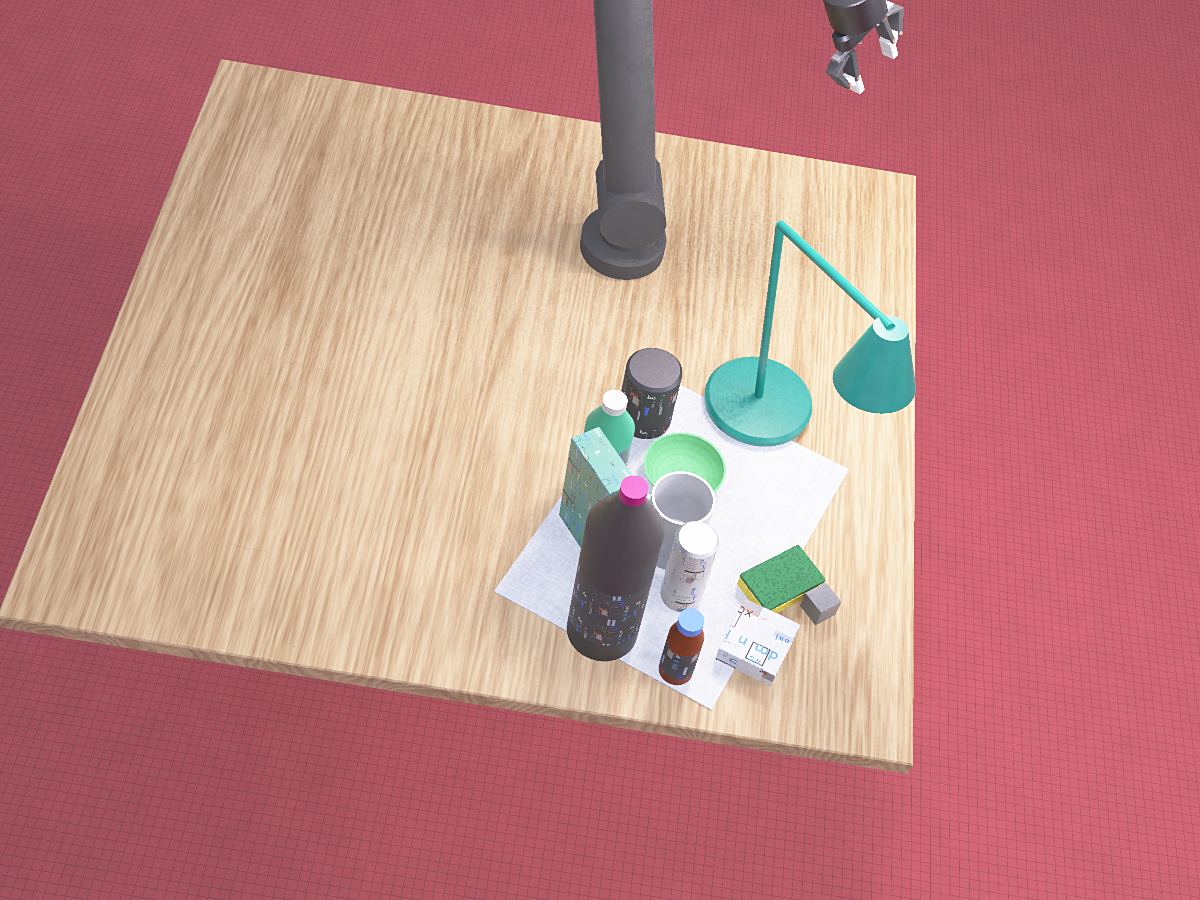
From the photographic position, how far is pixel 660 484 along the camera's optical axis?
6.402ft

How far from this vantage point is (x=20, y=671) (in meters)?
2.487

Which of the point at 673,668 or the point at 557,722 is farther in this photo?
the point at 557,722

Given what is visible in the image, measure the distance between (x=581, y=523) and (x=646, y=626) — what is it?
0.150 m

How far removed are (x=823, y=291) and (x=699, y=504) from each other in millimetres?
481

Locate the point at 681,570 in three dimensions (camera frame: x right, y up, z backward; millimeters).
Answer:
(97, -143, -1883)

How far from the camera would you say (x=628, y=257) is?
2.252m

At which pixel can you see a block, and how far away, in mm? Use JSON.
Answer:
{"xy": [820, 603], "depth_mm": 1954}

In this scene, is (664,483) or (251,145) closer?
(664,483)

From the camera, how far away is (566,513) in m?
1.997

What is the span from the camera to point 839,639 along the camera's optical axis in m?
1.965

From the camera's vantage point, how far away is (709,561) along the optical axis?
6.130ft

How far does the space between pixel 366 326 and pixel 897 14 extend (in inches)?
32.06

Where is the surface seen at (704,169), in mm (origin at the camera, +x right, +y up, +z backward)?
(160, 430, -2423)

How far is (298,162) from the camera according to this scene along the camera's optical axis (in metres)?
2.338

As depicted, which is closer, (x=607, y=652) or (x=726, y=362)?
(x=607, y=652)

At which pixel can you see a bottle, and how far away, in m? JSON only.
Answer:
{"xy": [615, 572], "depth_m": 1.742}

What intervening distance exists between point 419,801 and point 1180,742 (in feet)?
4.150

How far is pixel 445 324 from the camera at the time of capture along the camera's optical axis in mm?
2189
